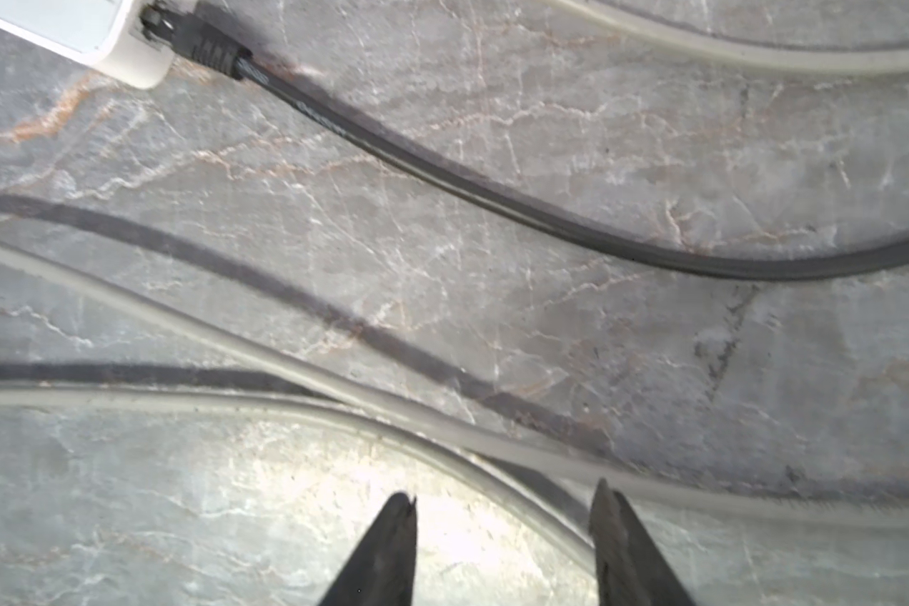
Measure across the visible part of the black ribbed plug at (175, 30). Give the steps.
True span ≈ 3.5 cm
Edges: (141, 15), (239, 59)
Span in pixels = √((239 - 141)² + (59 - 15)²) = 107 px
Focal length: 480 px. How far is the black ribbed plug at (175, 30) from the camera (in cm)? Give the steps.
Distance from the camera = focal length · true span / span in pixels = 480 · 3.5 / 107 = 15.7 cm
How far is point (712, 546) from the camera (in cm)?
14.4
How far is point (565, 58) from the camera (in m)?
0.159
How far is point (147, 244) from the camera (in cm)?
17.1
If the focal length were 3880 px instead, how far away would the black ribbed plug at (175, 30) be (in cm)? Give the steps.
Distance from the camera = focal length · true span / span in pixels = 3880 · 3.5 / 107 = 126.9 cm
